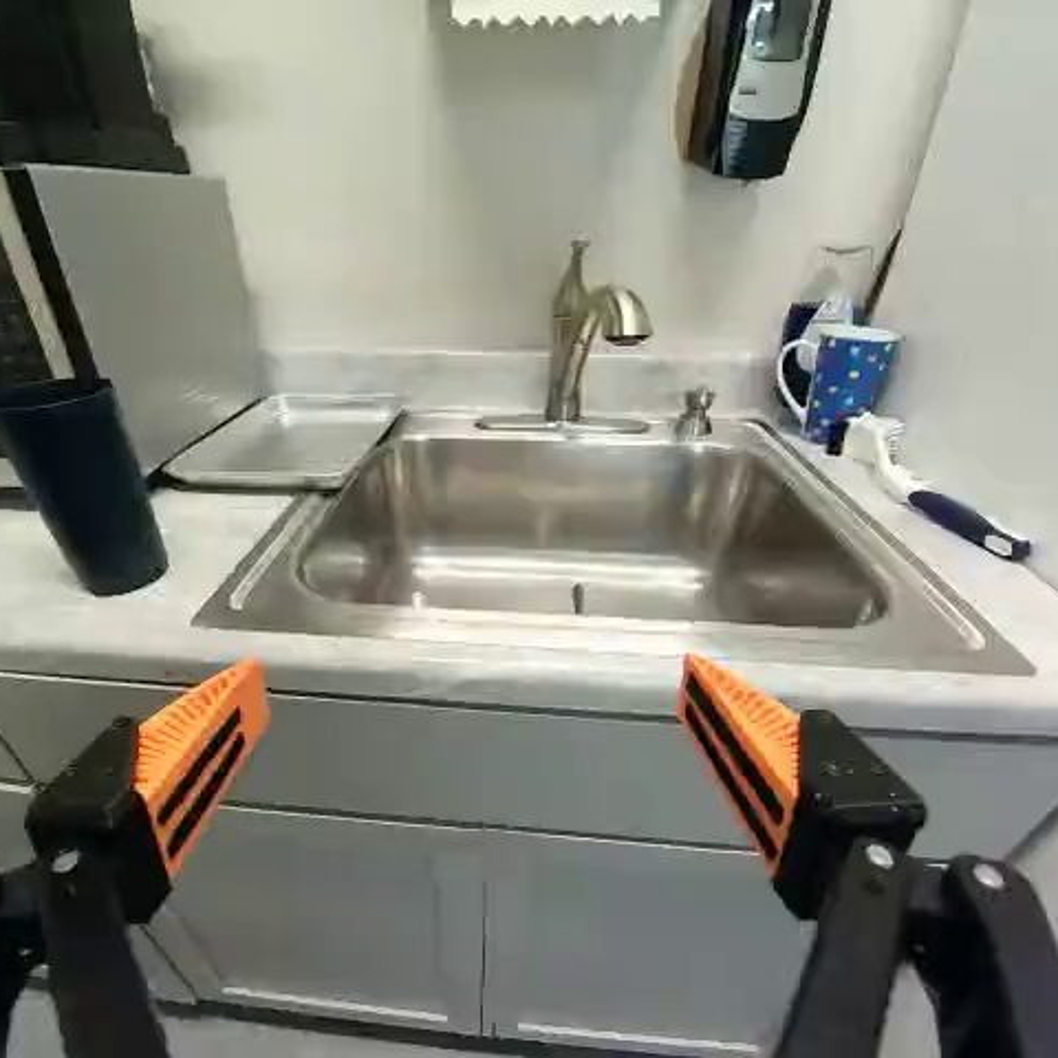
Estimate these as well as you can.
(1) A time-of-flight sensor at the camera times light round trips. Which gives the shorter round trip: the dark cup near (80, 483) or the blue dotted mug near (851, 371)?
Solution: the dark cup
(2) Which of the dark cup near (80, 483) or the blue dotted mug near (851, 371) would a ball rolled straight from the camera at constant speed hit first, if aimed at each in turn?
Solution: the dark cup
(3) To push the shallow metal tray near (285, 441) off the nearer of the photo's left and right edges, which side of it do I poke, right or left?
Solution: right
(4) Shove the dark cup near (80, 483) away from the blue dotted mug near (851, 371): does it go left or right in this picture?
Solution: left
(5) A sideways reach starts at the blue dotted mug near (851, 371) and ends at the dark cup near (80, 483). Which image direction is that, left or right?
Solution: left
